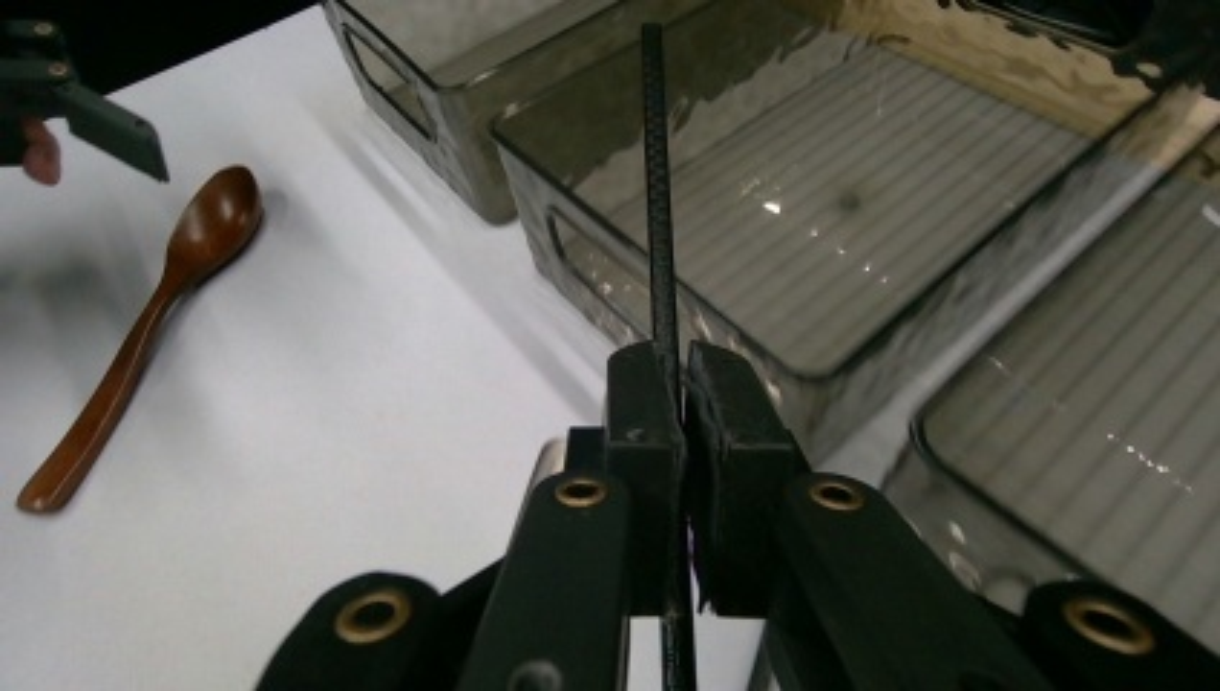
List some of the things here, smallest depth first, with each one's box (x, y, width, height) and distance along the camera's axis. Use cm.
1. transparent gray plastic bin: [883, 132, 337, 519]; 21.1 cm
2. transparent gray plastic bin: [492, 0, 705, 464]; 29.0 cm
3. brown wooden spoon: [17, 167, 245, 345]; 30.8 cm
4. transparent gray plastic bin: [322, 0, 386, 225]; 38.6 cm

